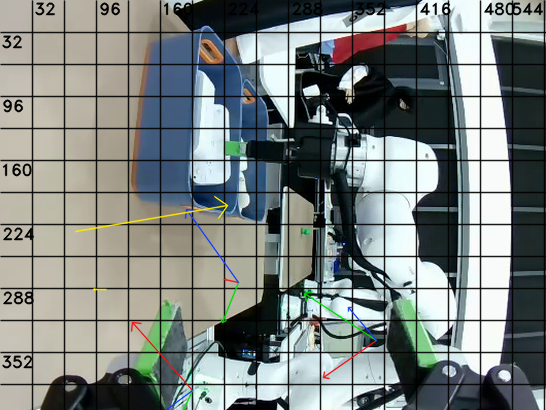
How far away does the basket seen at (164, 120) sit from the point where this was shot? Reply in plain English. About 1.6 ft from the camera.
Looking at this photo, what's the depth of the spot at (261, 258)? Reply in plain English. Roughly 3.8 ft from the viewpoint.
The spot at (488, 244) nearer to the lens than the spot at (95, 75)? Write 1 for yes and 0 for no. 0
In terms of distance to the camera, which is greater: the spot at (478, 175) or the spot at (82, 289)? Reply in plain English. The spot at (478, 175) lies farther out.
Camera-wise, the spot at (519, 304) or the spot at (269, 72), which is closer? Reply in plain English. The spot at (269, 72) is closest.
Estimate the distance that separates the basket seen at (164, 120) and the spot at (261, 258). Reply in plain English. approx 2.4 ft
